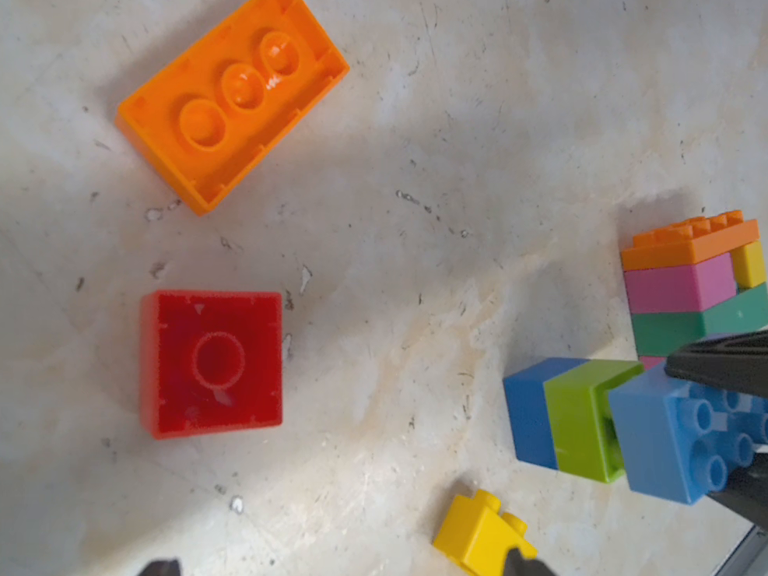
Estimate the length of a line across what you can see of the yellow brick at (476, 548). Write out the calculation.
Actual span: about 2.3 cm
Edge pixels: (461, 568), (506, 513)
Span in the image = sqrt((506 - 461)^2 + (568 - 513)^2) = 71 px
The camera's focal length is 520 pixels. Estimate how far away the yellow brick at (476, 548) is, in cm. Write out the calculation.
Distance = focal length * actual span / span in the image = 520 * 2.3 / 71 = 16.8 cm
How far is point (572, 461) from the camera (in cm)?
18.0
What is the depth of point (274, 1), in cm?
14.8
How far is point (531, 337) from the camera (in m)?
0.208
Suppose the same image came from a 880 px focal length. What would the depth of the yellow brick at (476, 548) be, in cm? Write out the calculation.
Distance = focal length * actual span / span in the image = 880 * 2.3 / 71 = 28.5 cm
